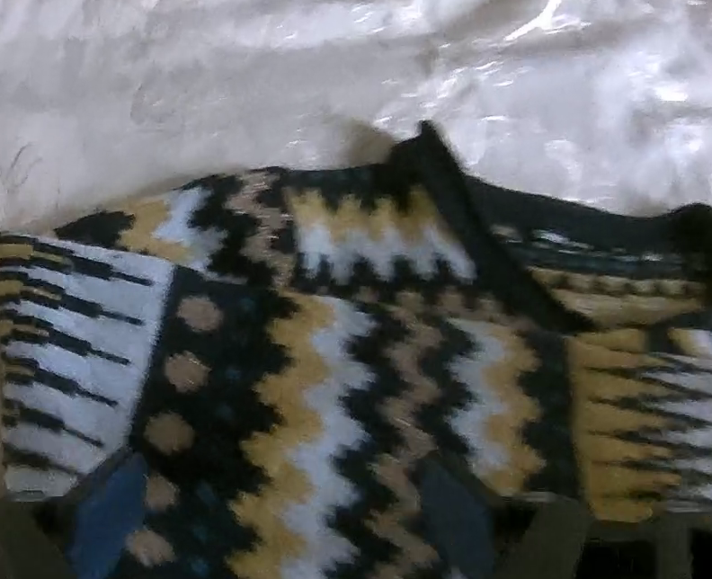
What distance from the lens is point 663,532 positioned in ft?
0.286

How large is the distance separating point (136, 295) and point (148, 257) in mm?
14

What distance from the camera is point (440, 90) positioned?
1.127 feet

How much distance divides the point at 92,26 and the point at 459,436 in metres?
0.258

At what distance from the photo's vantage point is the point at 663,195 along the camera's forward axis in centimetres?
35.2

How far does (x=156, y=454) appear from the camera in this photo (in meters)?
0.183

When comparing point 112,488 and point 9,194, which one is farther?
point 9,194

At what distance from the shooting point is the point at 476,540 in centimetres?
10.6

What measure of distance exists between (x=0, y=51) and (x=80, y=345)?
7.04 inches

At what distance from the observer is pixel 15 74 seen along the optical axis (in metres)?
0.265

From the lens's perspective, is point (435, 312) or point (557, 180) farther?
point (557, 180)

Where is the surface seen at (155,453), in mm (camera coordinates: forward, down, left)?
(183, 47, 57)

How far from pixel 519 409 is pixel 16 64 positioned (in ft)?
0.856

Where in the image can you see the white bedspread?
[22,25]

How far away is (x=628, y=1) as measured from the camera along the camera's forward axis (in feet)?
1.698

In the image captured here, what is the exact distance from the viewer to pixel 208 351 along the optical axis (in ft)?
0.657

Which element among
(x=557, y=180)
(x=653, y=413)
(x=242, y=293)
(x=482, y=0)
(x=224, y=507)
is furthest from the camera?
(x=482, y=0)

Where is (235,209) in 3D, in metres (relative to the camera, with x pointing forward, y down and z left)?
(0.240, -0.029, 0.044)
